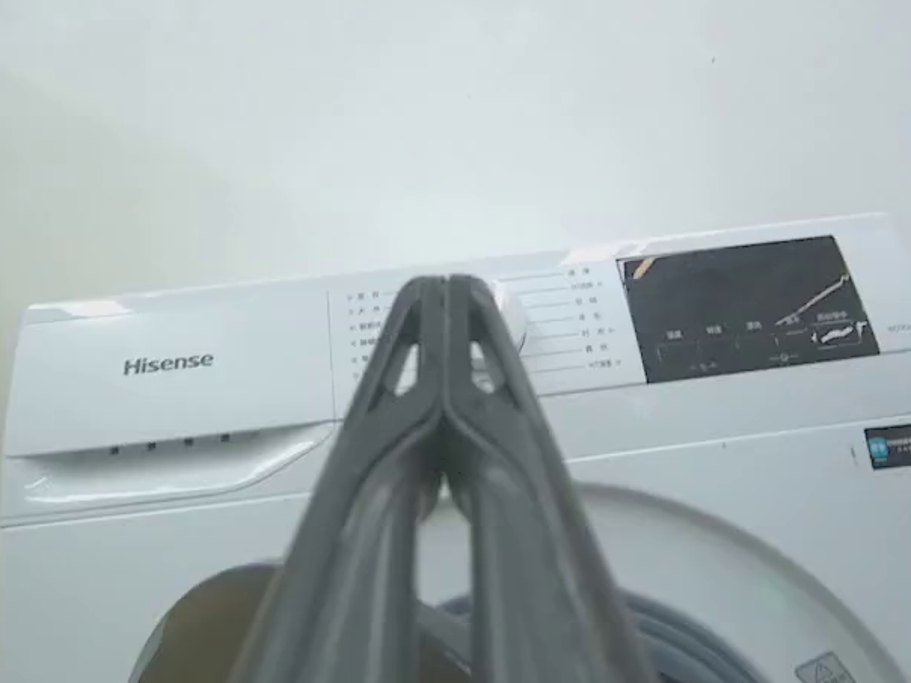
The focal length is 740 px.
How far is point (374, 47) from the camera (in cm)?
91.6
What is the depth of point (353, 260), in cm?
86.9
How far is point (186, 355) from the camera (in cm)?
45.1
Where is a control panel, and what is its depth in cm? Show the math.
Pixel: (750, 309)
Edges: (633, 323), (857, 293)
Span in the image = sqrt((857 - 633)^2 + (323 - 293)^2) = 226 px
Actual span: about 15.3 cm
Depth = focal length * actual span / span in the image = 740 * 15.3 / 226 = 50.1 cm
